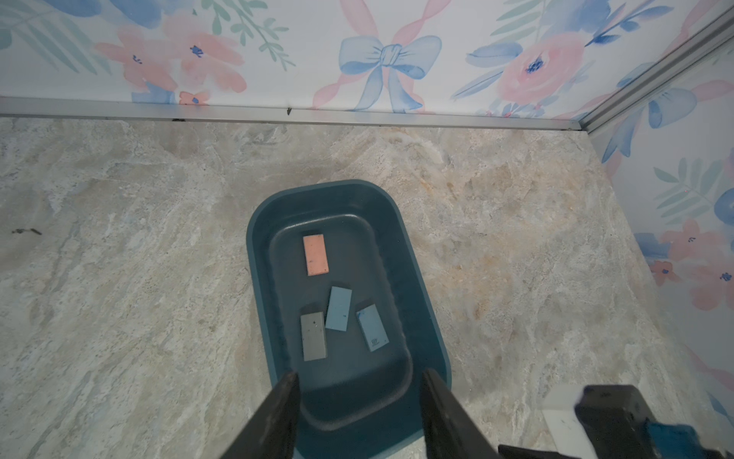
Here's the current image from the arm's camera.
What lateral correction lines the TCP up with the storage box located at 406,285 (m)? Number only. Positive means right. +0.051
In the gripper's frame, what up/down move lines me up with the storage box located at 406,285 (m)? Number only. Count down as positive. +0.096
